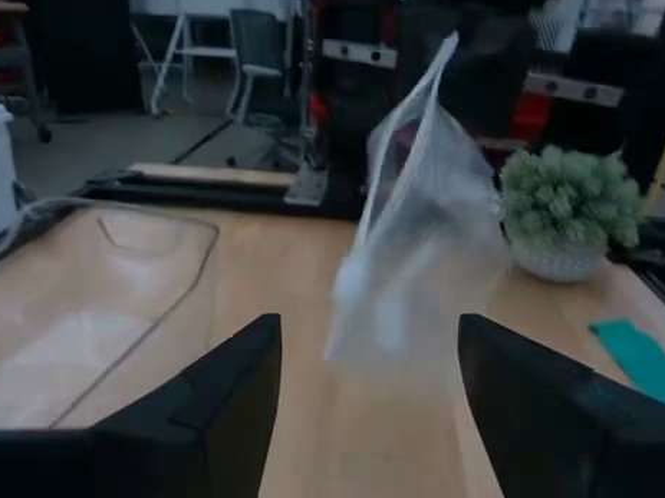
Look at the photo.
**Question:** Need depth of point (500, 389) from the camera.
A) 2.1 cm B) 8.4 cm C) 4.2 cm
**Answer:** B) 8.4 cm

**Question:** Say the depth of point (497, 83).
A) 23.9 cm B) 254.4 cm C) 52.6 cm D) 115.6 cm
**Answer:** A) 23.9 cm

**Question:** does point (92, 256) exceed 120 cm in distance from the camera
A) Yes B) No
**Answer:** B) No

**Question:** Camera-to-point (359, 415) range?
A) 33.3 cm B) 8.5 cm C) 16.8 cm D) 4.3 cm
**Answer:** A) 33.3 cm

**Question:** For this image, determine the depth of point (339, 247).
A) 38.7 cm B) 57.2 cm
**Answer:** B) 57.2 cm

**Question:** Which is more close to camera, point (206, 95) or point (26, 152)?
A) point (206, 95) B) point (26, 152)
**Answer:** B) point (26, 152)

